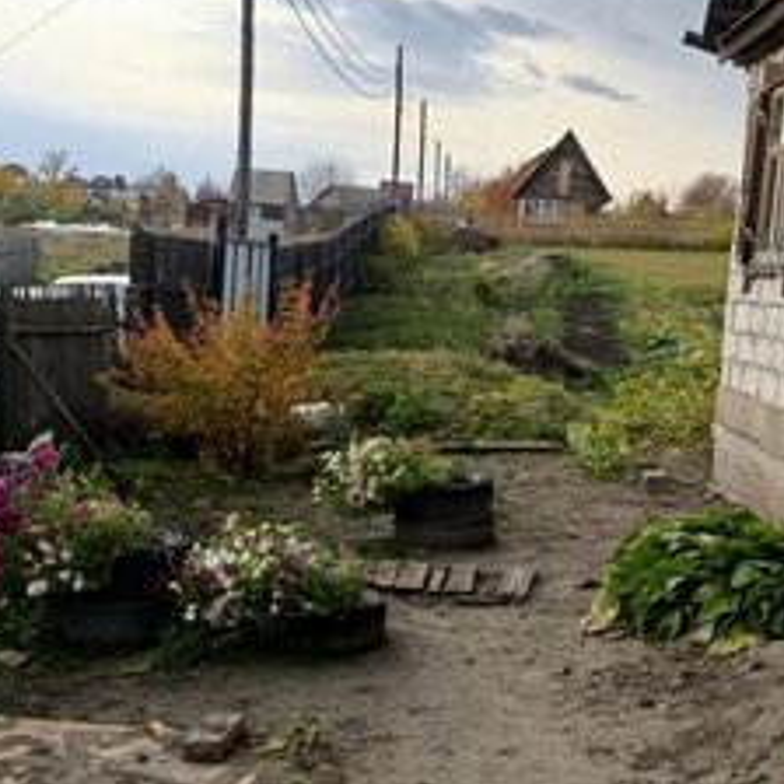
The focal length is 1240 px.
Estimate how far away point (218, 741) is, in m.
5.307
